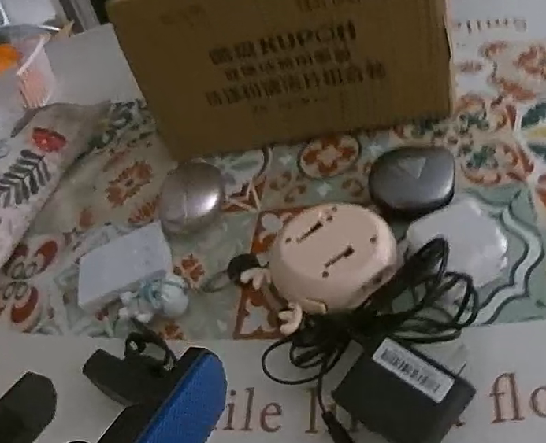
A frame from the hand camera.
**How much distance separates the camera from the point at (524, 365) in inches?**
8.3 in

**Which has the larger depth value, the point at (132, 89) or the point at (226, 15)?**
the point at (132, 89)

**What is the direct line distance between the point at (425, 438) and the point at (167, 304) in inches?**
6.7 in

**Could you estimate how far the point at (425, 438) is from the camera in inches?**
7.3 in

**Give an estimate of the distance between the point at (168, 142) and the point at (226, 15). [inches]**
4.8 in

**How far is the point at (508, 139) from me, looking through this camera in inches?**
12.3 in

